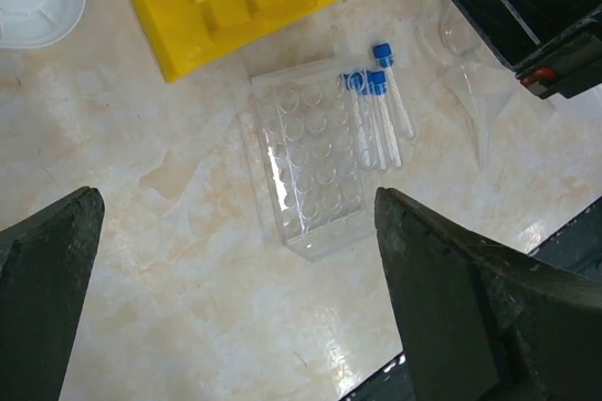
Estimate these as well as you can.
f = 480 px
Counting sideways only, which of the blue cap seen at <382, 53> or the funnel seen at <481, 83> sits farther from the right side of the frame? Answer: the blue cap
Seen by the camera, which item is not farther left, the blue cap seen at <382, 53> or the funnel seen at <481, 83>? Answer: the funnel
